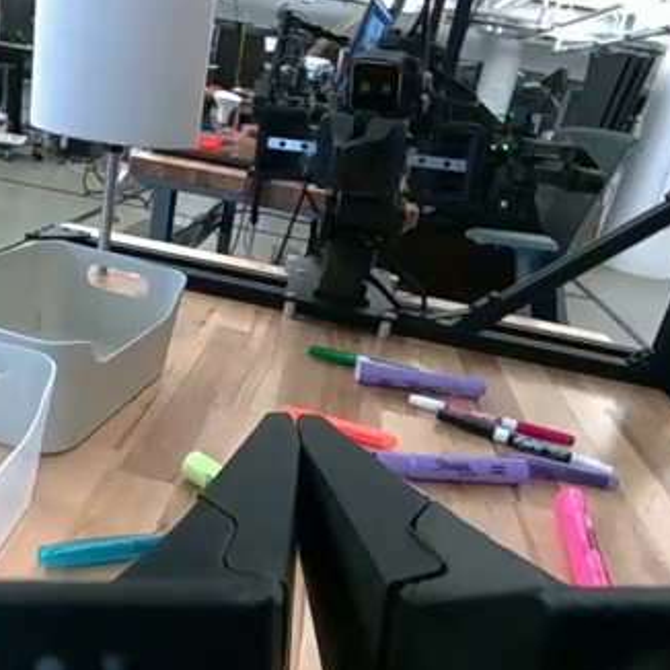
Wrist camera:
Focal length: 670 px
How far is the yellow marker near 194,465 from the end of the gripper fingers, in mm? 316 mm.
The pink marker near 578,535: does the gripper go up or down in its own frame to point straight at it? Down.
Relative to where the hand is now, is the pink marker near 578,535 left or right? Right.
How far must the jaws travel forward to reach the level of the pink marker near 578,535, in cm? 24.2 cm.
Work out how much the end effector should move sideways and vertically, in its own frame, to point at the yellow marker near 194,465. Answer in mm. Left: 42 mm / down: 162 mm.
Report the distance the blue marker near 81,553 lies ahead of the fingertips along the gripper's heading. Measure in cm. 17.3 cm.
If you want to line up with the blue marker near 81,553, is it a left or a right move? Left.
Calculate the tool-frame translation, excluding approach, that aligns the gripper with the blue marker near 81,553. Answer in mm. Left: 91 mm / down: 156 mm.
